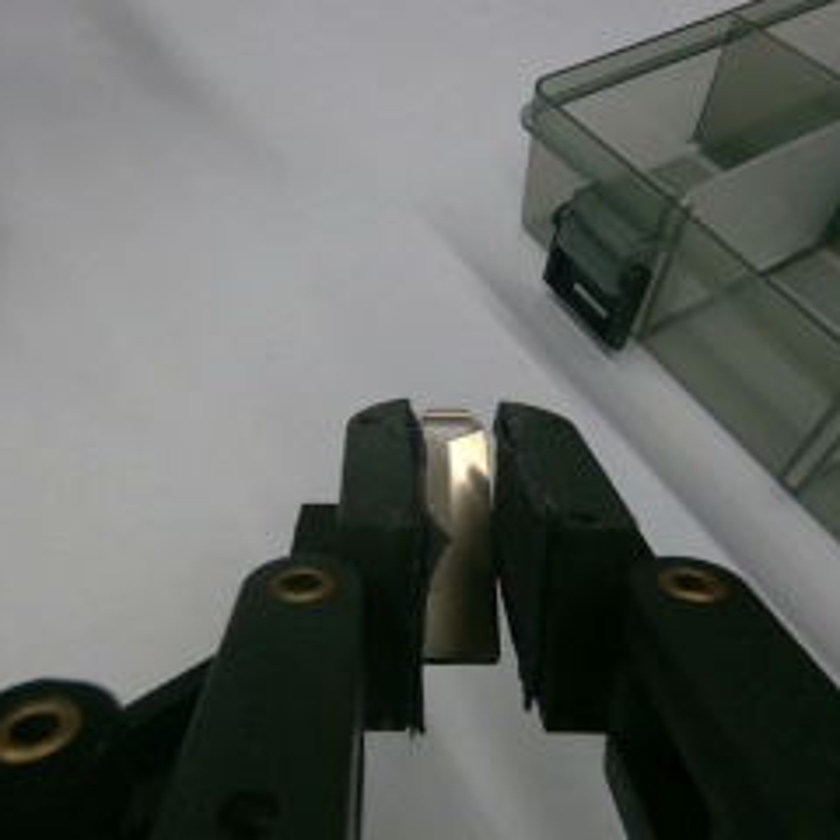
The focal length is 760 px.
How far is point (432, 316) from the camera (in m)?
0.189
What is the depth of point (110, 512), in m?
0.160
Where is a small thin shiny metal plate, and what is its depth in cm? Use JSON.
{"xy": [460, 631], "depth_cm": 8.7}
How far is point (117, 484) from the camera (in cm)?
16.4
